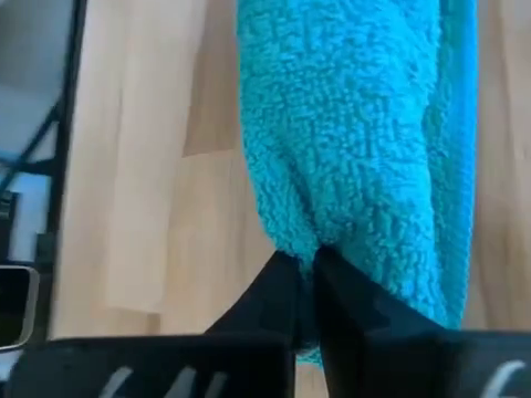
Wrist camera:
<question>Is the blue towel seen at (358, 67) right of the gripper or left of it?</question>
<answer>right</answer>
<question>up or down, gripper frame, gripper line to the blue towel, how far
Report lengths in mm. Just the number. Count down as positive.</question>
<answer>-55</answer>
